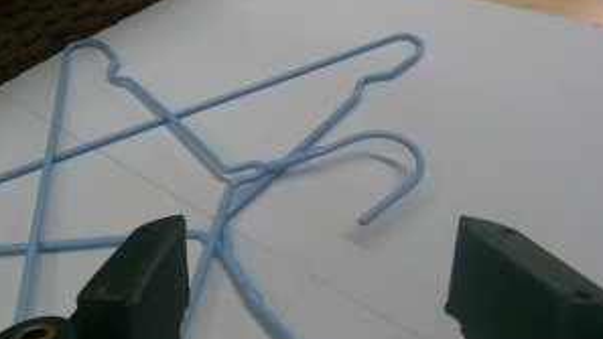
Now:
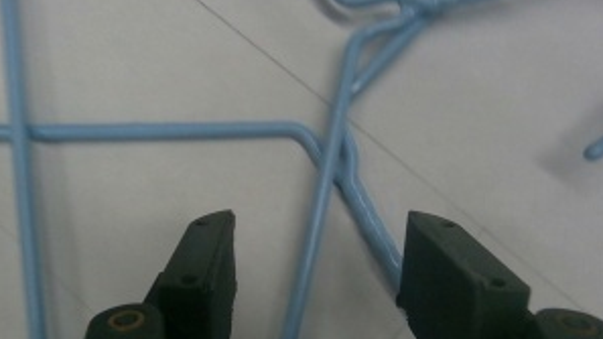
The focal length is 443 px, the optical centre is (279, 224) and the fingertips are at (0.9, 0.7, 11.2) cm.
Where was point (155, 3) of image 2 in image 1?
[124, 182]
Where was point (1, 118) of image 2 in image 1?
[24, 241]
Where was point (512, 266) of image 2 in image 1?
[333, 295]
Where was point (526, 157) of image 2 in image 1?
[337, 235]
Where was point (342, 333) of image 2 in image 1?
out of view
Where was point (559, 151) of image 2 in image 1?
[355, 230]
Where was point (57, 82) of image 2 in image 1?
[62, 221]
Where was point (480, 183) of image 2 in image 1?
[309, 252]
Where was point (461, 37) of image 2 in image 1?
[292, 182]
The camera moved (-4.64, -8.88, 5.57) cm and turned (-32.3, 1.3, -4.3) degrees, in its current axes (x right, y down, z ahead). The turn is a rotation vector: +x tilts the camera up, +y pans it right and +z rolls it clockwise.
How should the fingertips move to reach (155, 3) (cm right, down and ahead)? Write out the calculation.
Same point in image 1: (124, 182)
Lens distortion: small
Without the rotation = (124, 182) rotated by (32.3, -1.3, 4.3) degrees = (84, -138)
Disparity in y = -138 - 3 = -141 px
Pixels from centre = -138 - 224 = -362 px
Depth = (focal length * move down - pixels from centre * move ahead) / disparity = (443 * (-8.88) - (-362) * 5.57) / (-141) = (-3933.84 - (-2016.34)) / (-141) = -1917.5 / (-141) = 13.6 cm
Right of the camera = (x - centre x) * depth / focal length = (155 - 279) * 13.6 / 443 = -3.8 cm
Down from the camera = (y - centre y) * depth / focal length = (3 - 224) * 13.6 / 443 = -6.8 cm
From the fingertips = (right, down, depth) - fingertips = (-3.8, -6.8, 13.6) - (0.9, 0.7, 11.2) = (-4.7, -7.5, 2.4) cm
Between the fingers? no
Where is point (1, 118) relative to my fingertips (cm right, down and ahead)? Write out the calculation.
Same point in image 1: (24, 241)
Lens distortion: small
Without the rotation = (24, 241) rotated by (32.3, -1.3, 4.3) degrees = (-25, -60)
Disparity in y = -60 - 118 = -178 px
Pixels from centre = -60 - 224 = -284 px
Depth = (focal length * move down - pixels from centre * move ahead) / disparity = (443 * (-8.88) - (-284) * 5.57) / (-178) = (-3933.84 - (-1581.88)) / (-178) = -2351.96 / (-178) = 13.2 cm
Right of the camera = (x - centre x) * depth / focal length = (1 - 279) * 13.2 / 443 = -8.3 cm
Down from the camera = (y - centre y) * depth / focal length = (118 - 224) * 13.2 / 443 = -3.2 cm
From the fingertips = (right, down, depth) - fingertips = (-8.3, -3.2, 13.2) - (0.9, 0.7, 11.2) = (-9.2, -3.9, 2.0) cm
Between the fingers? no
